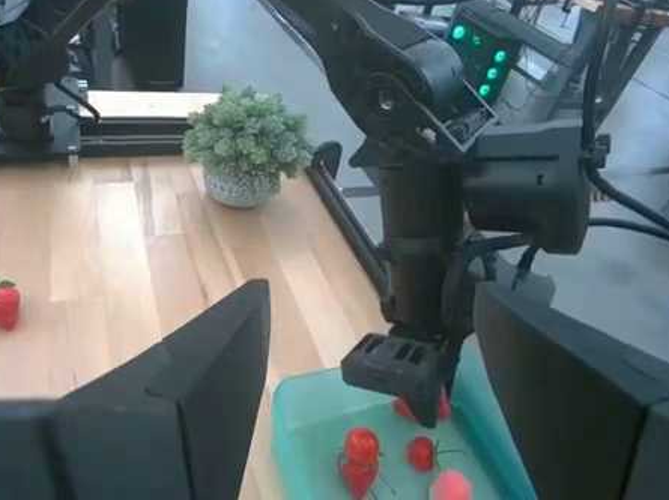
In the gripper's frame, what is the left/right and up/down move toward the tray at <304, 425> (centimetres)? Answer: 2 left / 25 down
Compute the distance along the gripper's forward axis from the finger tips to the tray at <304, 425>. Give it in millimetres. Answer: 234
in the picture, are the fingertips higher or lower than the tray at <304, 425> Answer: higher
